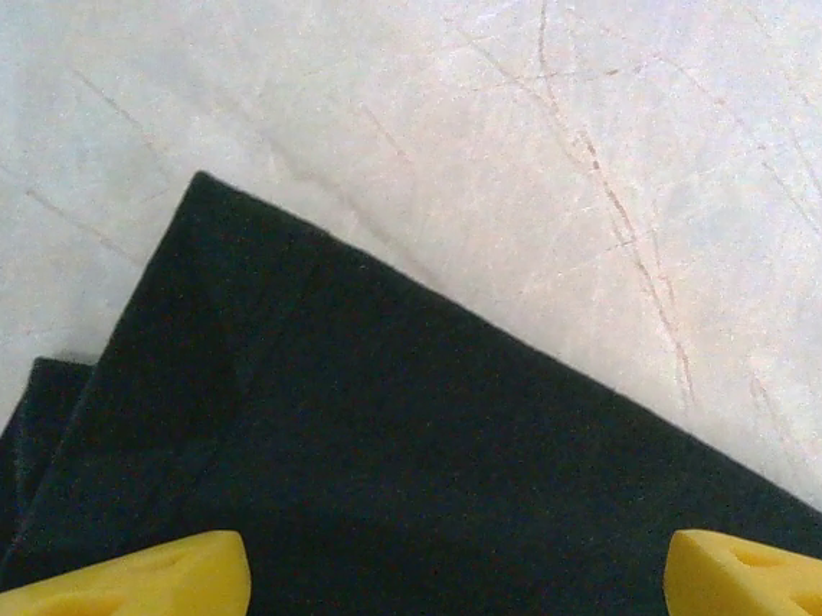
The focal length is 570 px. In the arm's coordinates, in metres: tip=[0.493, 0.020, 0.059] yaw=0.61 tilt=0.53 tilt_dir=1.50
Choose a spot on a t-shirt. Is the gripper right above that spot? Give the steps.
T-shirt: pixel (434, 477)
Spot straight below the gripper: (408, 505)
Error right in the picture ≈ 0.005 m
Error up in the picture ≈ 0.005 m
Picture right, in the arm's axes = (cos(yaw), sin(yaw)) = (cos(0.61), sin(0.61)) = (0.820, 0.573)
Picture up, in the arm's axes = (-sin(yaw), cos(yaw)) = (-0.573, 0.820)
Move = error right × picture right + error up × picture up = 0.005 × (0.820, 0.573) + 0.005 × (-0.573, 0.820) = (0.001, 0.007) m
Goal = tip + move = (0.493, 0.020) + (0.001, 0.007) = (0.494, 0.027) m
Distance to move = √(0.001² + 0.007²) = 0.007 m
Lined up (within 0.02 m)? 0.007 < 0.02, so yes
